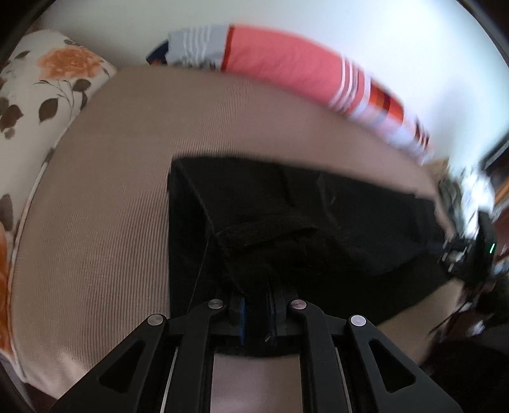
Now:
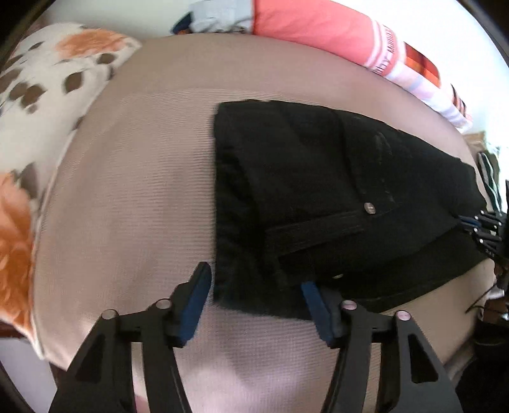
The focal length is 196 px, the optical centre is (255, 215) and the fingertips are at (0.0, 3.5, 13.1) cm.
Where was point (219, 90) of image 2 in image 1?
[180, 136]
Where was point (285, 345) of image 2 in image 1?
[238, 376]
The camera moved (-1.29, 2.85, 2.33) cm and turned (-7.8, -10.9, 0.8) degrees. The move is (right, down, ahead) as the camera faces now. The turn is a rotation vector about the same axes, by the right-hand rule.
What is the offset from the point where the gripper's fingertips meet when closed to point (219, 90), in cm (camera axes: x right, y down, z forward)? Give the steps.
Match in image 1: (180, 136)
Lens distortion: too large to triangulate
Estimated depth ≈ 23.6 cm
Right of the camera ≈ -5.2 cm
Down from the camera ≈ -17.9 cm
From the fingertips = (right, down, depth) - fingertips = (-5.2, -17.9, 23.6) - (0.0, 3.5, 13.1) = (-5.2, -21.4, 10.5) cm
Is that point where the fingertips would close? no
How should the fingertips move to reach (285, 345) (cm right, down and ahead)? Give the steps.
Match in image 1: (238, 376)
Lens distortion: too large to triangulate
Estimated depth ≈ 15.4 cm
Right of the camera ≈ 2.8 cm
Down from the camera ≈ 12.2 cm
From the fingertips = (right, down, depth) - fingertips = (2.8, 12.2, 15.4) - (0.0, 3.5, 13.1) = (2.8, 8.7, 2.3) cm
Is that point where the fingertips would close? no
